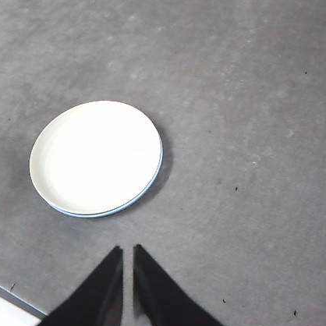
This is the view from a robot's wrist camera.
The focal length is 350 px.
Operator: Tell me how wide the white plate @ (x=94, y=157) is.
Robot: 203 mm
